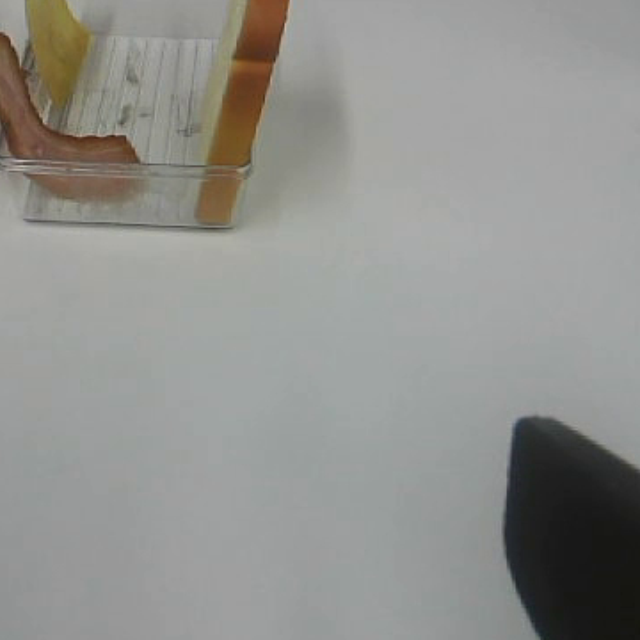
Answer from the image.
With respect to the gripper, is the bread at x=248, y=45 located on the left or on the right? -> Looks like right.
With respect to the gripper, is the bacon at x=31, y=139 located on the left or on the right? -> Looks like left.
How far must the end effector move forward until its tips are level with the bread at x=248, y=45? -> Roughly 30 centimeters ahead of the tips.
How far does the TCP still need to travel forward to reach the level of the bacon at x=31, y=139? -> Around 35 centimeters forward.
